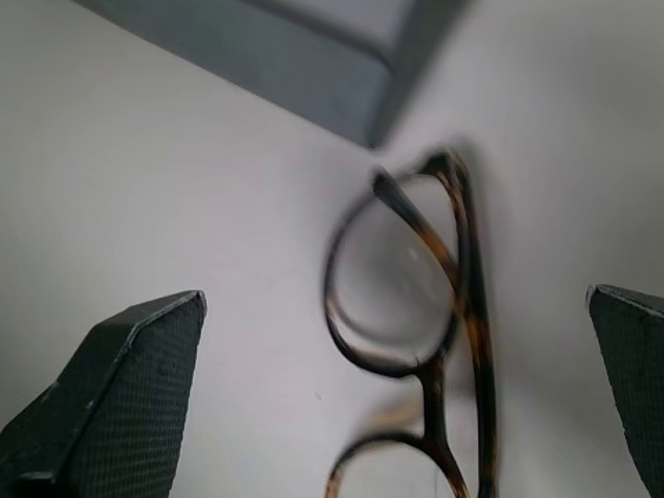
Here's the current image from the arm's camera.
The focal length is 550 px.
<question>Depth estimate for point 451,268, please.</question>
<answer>6.0 inches</answer>
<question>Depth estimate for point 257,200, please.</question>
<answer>6.9 inches</answer>
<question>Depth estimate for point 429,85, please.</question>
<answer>6.7 inches</answer>
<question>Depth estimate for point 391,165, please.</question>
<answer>6.6 inches</answer>
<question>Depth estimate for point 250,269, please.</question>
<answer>6.8 inches</answer>
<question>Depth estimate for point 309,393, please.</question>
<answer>6.3 inches</answer>
